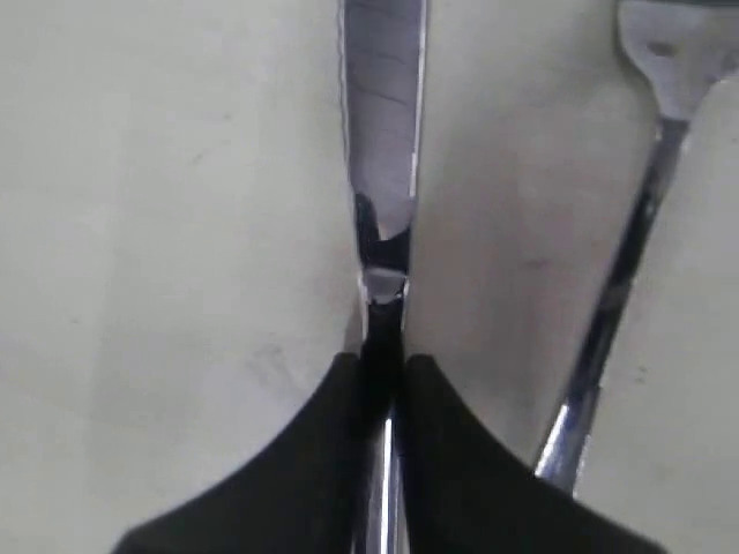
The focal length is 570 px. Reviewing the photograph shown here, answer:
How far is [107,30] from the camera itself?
11.6cm

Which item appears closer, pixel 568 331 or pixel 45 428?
pixel 568 331

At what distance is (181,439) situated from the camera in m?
0.137

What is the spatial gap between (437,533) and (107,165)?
0.333 feet

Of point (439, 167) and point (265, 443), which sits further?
point (265, 443)

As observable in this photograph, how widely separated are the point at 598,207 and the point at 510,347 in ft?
0.112

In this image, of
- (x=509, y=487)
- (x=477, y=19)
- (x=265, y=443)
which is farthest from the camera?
(x=265, y=443)

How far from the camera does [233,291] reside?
12.6 centimetres

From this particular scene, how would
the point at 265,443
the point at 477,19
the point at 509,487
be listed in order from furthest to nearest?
the point at 265,443
the point at 477,19
the point at 509,487

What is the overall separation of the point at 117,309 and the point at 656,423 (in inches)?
4.76

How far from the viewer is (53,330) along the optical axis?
13.4 cm

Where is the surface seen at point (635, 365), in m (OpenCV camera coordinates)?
(0.056, 0.023, 0.119)

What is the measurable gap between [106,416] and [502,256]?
101 millimetres

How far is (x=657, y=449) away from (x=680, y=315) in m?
0.031

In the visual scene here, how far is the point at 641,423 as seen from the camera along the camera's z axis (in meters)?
0.122

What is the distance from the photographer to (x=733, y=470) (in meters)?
0.122

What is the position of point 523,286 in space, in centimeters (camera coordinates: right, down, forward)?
(3.2, 0.7, 11.8)

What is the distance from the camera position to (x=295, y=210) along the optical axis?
0.120 meters

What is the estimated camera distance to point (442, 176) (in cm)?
11.4

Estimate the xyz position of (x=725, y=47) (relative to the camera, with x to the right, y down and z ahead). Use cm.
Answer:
(6.4, -3.7, 10.3)

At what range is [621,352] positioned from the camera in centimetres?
11.9

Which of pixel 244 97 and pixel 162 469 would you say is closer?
pixel 244 97

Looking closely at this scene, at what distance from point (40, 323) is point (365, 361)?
0.079 metres
